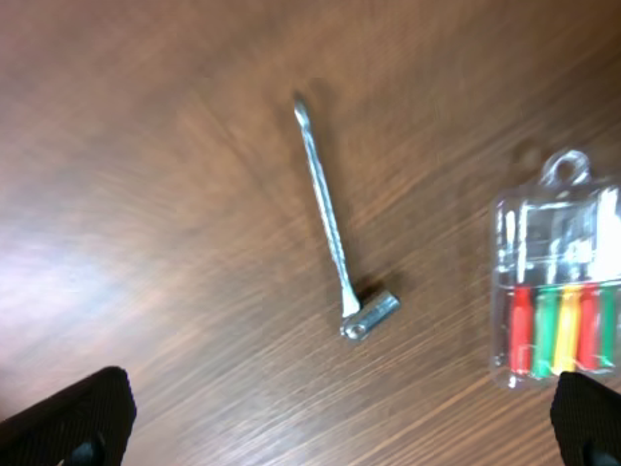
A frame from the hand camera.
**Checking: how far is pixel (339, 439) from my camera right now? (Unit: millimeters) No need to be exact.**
261mm or so.

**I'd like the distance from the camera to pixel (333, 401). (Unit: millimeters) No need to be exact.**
Estimated at 254mm.

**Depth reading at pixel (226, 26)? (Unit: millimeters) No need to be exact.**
It's 203mm away.

